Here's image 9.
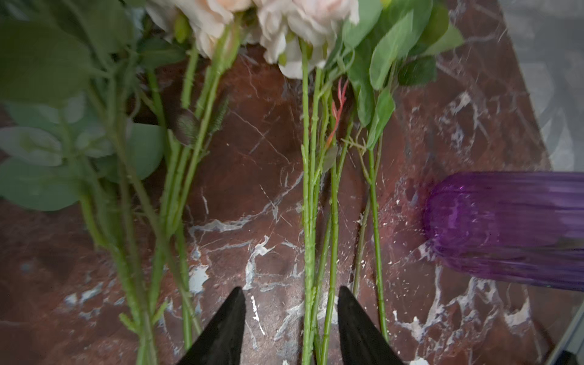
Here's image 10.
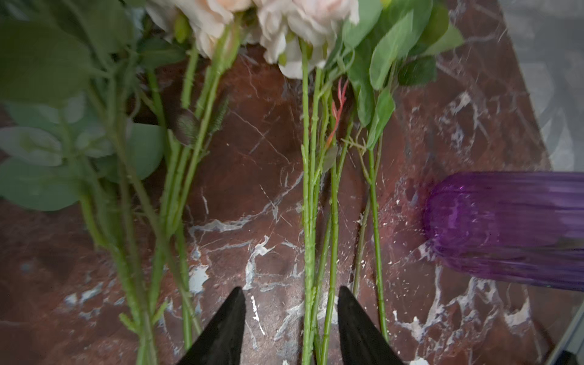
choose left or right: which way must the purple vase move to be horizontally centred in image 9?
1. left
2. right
1
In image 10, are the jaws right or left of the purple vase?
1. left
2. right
1
